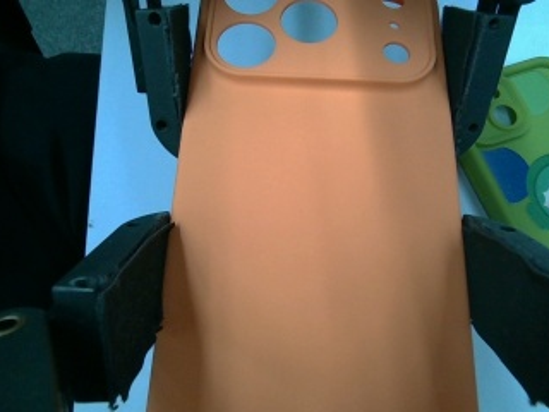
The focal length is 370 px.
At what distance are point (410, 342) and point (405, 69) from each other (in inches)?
2.50

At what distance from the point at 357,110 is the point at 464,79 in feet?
0.107

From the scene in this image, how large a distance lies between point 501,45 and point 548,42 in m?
0.183

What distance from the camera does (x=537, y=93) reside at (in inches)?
8.00

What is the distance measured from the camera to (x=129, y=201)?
18.8 centimetres

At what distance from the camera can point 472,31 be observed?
0.315 ft

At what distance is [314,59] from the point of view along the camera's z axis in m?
0.091

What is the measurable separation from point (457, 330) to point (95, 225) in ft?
0.545

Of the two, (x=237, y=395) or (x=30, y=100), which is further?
(x=30, y=100)

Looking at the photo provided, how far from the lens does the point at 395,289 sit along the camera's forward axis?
0.080 meters

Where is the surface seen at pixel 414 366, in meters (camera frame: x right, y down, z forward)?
(0.029, 0.033, 0.077)

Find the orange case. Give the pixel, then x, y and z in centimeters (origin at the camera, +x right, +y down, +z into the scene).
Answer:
[316,213], at (0.9, 0.2, 8.4)

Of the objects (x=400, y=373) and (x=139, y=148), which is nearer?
(x=400, y=373)

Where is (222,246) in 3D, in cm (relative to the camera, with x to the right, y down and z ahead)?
(-1.2, 0.9, 8.3)

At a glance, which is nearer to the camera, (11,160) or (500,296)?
(500,296)

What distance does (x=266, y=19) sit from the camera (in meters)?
0.095

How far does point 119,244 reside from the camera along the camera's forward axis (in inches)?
2.75

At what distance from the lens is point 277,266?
3.19 inches
